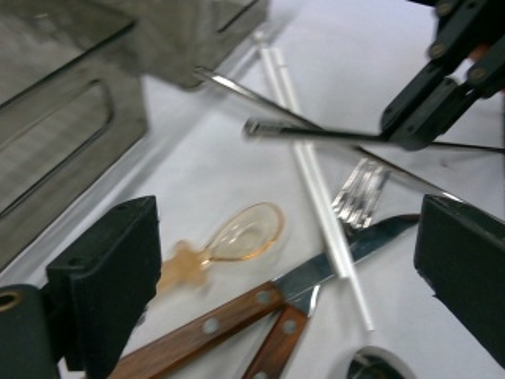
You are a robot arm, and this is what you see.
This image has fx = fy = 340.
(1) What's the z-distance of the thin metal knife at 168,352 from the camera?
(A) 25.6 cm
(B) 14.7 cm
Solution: B
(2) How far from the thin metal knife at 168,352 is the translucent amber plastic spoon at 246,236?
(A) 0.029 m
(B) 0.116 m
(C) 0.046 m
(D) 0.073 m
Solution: D
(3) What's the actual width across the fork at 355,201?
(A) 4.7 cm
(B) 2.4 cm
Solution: B
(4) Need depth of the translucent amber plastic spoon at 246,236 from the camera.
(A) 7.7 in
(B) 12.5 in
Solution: A
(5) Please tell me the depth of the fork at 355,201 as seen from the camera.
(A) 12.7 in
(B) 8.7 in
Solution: B
